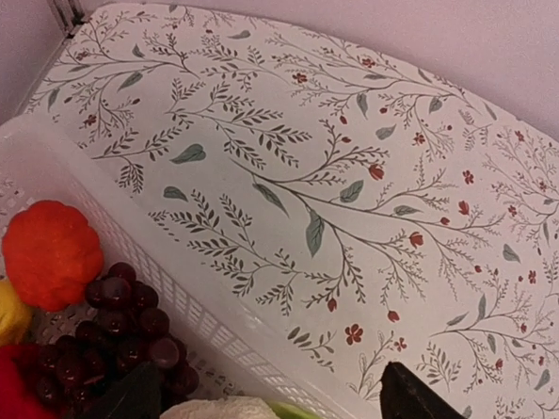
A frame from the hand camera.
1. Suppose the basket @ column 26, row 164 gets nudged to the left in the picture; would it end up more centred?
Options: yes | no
no
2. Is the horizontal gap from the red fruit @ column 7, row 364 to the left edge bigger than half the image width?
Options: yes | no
no
